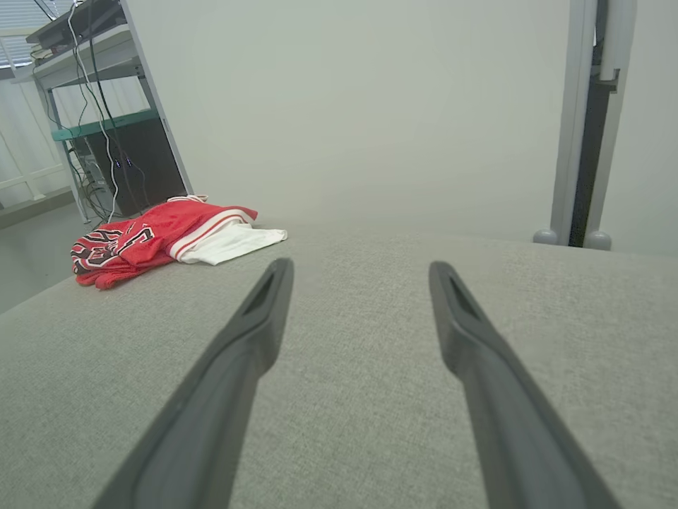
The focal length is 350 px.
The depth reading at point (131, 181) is 2130 millimetres.
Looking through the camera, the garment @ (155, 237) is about 448 millimetres away.
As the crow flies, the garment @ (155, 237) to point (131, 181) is 2001 millimetres.
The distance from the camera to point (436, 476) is 160 millimetres.
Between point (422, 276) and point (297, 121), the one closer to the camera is point (422, 276).
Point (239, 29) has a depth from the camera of 753 millimetres.
